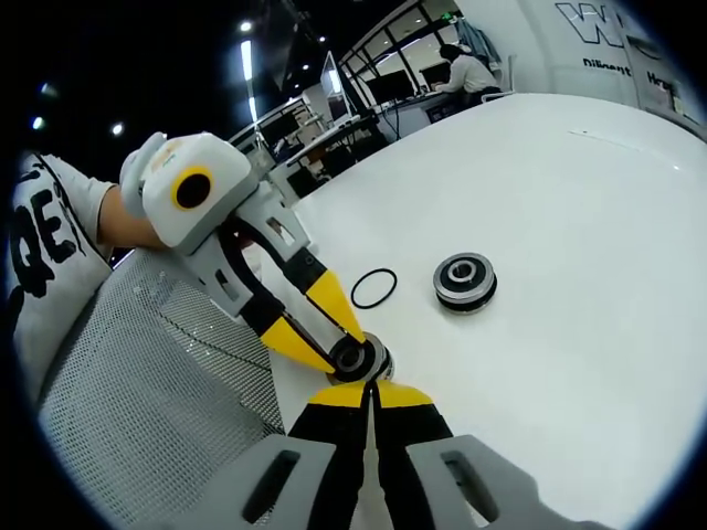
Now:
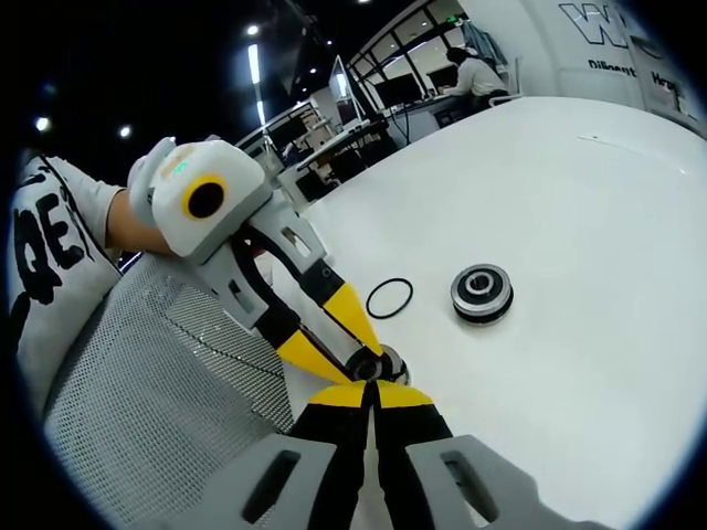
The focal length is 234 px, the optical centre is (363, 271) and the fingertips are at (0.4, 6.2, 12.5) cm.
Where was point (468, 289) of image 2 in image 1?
[451, 277]
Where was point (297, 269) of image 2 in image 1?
[281, 258]
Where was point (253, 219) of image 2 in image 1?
[239, 210]
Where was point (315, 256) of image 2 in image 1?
[298, 245]
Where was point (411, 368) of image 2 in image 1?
[394, 355]
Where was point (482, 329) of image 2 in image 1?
[465, 317]
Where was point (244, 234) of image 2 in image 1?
[233, 227]
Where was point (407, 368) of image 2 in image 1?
[390, 355]
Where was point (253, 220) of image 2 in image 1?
[239, 211]
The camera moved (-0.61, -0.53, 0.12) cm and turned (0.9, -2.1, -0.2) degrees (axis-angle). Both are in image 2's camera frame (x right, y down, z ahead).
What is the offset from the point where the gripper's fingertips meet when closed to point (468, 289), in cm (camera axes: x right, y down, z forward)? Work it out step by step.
Same point in image 1: (451, 277)
Lens distortion: small
With the camera's turn undone = (451, 277) rotated by (-0.9, 2.1, 0.2) degrees = (461, 281)
Disparity in y = 281 − 289 = -8 px, too small to triangulate
Depth by eye ≈ 13.7 cm
Right of the camera ≈ 6.6 cm
Down from the camera ≈ 1.2 cm
From the fingertips = (right, down, depth) − fingertips = (6.6, 1.2, 13.7) − (0.4, 6.2, 12.5) = (6.2, -5.0, 1.2) cm
Between the fingers? no
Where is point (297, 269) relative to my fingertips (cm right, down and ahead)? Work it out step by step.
Same point in image 1: (281, 258)
Lens distortion: small
With the camera's turn undone = (281, 258) rotated by (-0.9, 2.1, 0.2) degrees = (291, 262)
Disparity in y = 262 − 269 = -7 px, too small to triangulate
Depth by eye ≈ 13.7 cm
Right of the camera = (x − centre x) × depth / focal length = (297 − 363) × 13.7 / 234 = -3.9 cm
Down from the camera = (y − centre y) × depth / focal length = (269 − 271) × 13.7 / 234 = -0.1 cm
From the fingertips = (right, down, depth) − fingertips = (-3.9, -0.1, 13.7) − (0.4, 6.2, 12.5) = (-4.3, -6.3, 1.2) cm
Between the fingers? no
